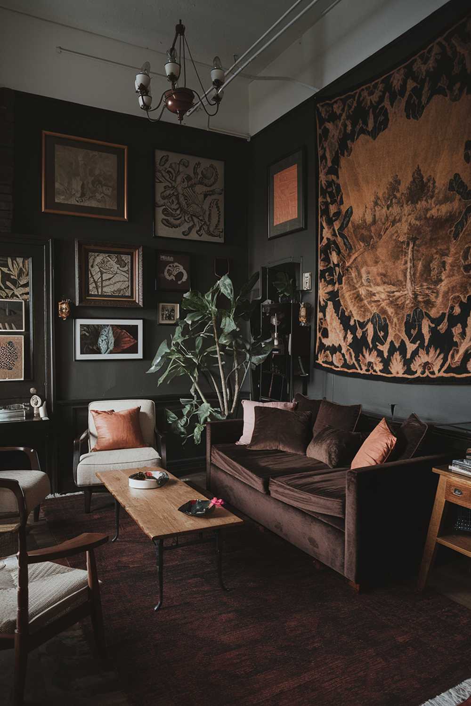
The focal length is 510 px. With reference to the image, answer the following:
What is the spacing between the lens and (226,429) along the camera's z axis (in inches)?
184

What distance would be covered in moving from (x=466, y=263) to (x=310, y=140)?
2280mm

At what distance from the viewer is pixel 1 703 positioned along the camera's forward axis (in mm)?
2002

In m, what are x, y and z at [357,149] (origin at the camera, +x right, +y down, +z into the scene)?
(1.00, -1.67, 4.19)

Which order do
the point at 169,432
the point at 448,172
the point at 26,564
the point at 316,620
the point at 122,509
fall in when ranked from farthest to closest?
the point at 169,432 > the point at 122,509 > the point at 448,172 > the point at 316,620 > the point at 26,564

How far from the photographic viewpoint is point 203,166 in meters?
5.62

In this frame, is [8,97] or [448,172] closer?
[448,172]

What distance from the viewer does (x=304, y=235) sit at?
195 inches

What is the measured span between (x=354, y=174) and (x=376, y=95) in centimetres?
60

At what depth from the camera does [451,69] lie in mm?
3328

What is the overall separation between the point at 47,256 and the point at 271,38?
10.1 ft

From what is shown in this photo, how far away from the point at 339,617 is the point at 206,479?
8.03ft

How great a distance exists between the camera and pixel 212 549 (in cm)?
352

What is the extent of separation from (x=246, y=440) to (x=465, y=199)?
8.45 feet

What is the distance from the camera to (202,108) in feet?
18.4

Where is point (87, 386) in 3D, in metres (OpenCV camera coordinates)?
(-1.47, 0.33, 5.07)

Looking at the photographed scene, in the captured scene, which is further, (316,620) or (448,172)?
(448,172)

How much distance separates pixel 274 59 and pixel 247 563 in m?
4.91

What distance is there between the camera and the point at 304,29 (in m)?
4.85

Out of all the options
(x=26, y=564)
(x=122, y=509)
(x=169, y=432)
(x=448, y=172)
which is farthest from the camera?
(x=169, y=432)

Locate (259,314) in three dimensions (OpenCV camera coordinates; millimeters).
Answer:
(269, -435, 5777)

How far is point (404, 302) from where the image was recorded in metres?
3.76

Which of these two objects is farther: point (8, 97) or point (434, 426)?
point (8, 97)
